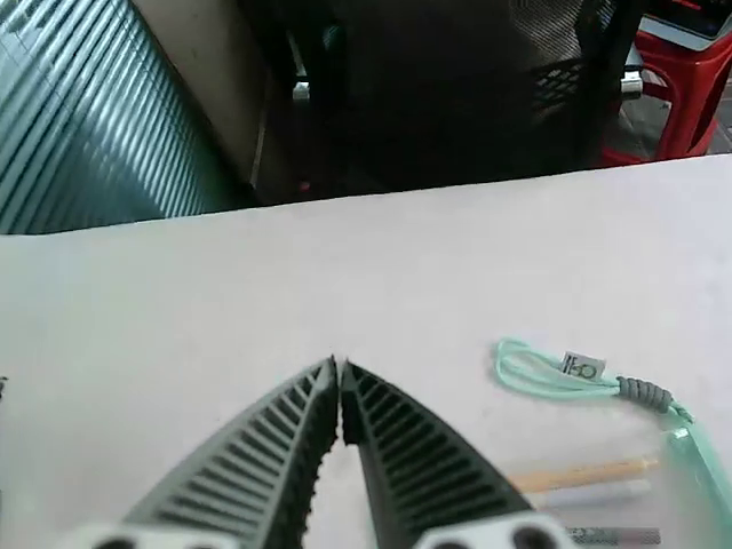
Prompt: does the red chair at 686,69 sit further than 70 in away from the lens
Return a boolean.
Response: False

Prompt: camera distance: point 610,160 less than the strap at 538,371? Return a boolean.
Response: False

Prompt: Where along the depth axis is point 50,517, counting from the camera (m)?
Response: ~0.412 m.

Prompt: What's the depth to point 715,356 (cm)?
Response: ~38.6 cm.

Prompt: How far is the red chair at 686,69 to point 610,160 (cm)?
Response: ~29.9 cm.

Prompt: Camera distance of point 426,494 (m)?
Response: ~0.089 m.

